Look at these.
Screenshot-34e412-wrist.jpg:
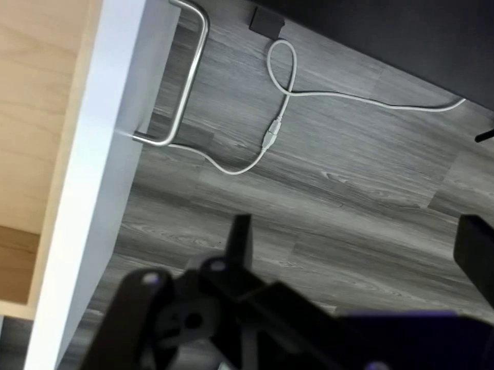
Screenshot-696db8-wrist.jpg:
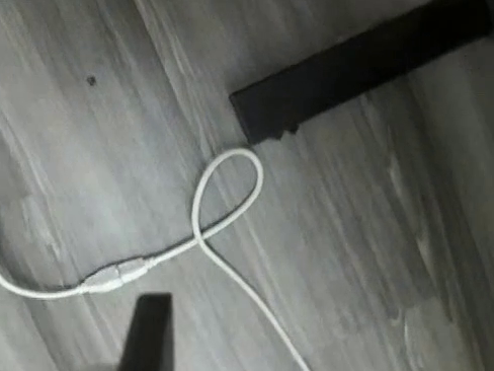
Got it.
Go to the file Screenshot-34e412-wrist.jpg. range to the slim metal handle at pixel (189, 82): 0.281 m
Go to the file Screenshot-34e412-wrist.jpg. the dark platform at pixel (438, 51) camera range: 0.224 m
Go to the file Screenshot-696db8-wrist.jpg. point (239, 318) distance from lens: 1.009 m
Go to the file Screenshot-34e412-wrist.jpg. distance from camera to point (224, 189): 1.092 m
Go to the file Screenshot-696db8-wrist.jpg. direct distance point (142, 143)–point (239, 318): 0.271 m
